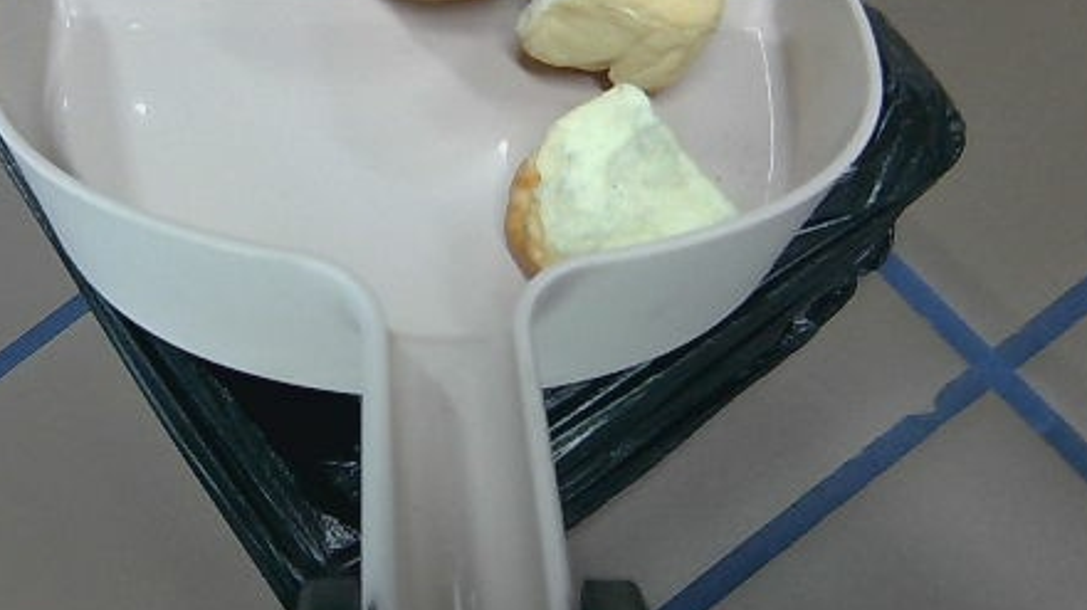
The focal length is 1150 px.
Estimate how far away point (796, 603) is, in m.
0.388
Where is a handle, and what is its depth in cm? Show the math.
Location: (463, 529)
Opposite edges: (367, 594), (569, 581)
Span in the image = √((569 - 367)² + (594 - 581)²) = 202 px
Real span ≈ 2.6 cm
Depth = focal length · real span / span in the image = 1150 · 2.6 / 202 = 14.8 cm
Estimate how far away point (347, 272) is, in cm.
18.1
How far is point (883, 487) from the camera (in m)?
0.395
